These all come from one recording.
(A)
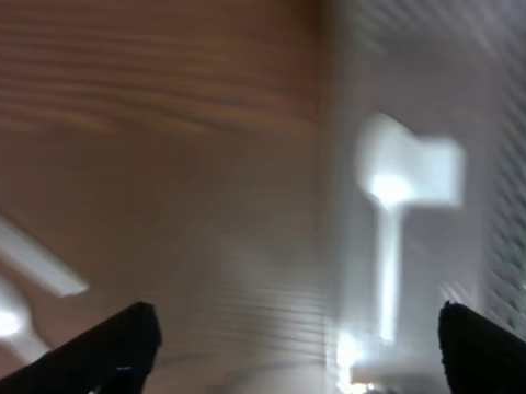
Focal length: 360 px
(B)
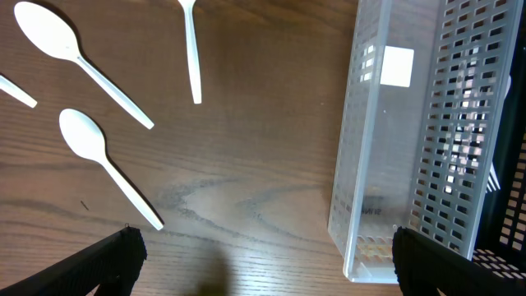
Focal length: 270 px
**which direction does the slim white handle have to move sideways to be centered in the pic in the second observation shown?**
right

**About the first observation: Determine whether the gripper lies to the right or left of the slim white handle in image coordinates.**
left

